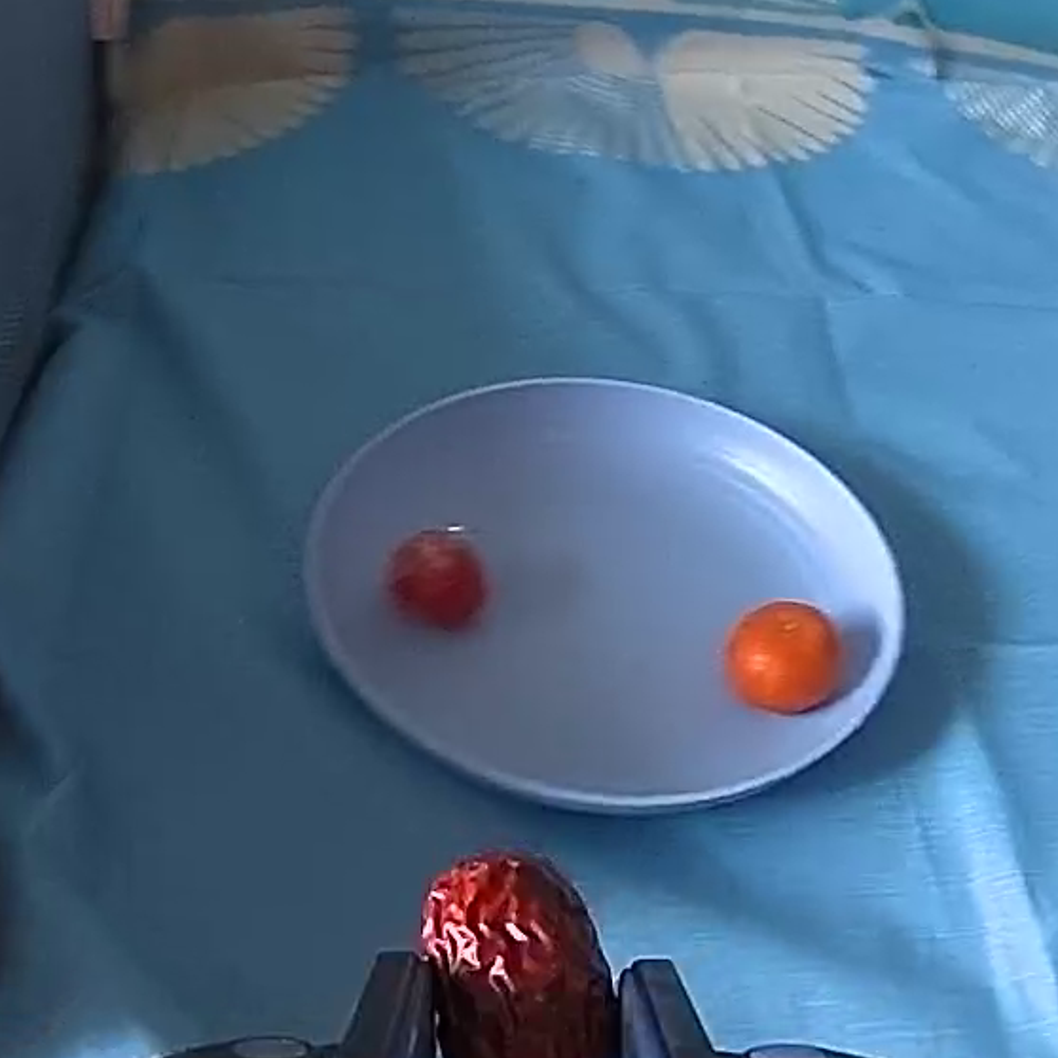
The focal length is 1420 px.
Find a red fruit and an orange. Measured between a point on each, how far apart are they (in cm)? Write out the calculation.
Red fruit: at (440, 586), depth ≈ 45.8 cm
Orange: at (787, 655), depth ≈ 44.4 cm
Difference across the image ≈ 11.3 cm
Depth difference = 45.8 - 44.4 = 1.4 cm
Total distance = sqrt(difference across the image^2 + depth difference^2) = sqrt(11.3^2 + 1.4^2) = 11.4 cm
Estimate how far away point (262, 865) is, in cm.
40.1
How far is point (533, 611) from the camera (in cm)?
47.8
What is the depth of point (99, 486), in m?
0.507
